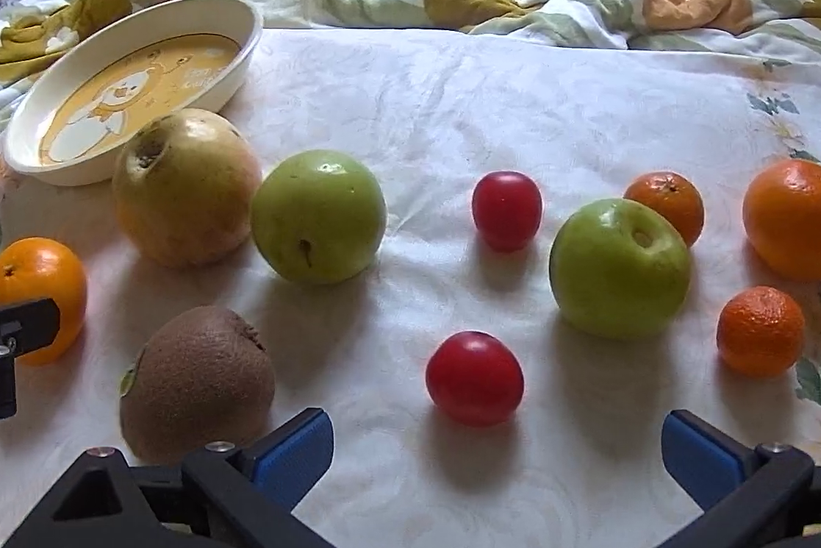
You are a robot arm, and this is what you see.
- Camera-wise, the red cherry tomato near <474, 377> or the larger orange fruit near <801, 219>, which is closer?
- the red cherry tomato
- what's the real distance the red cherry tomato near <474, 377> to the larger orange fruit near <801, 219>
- 14.8 cm
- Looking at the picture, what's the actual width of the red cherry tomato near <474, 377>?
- 3.3 cm
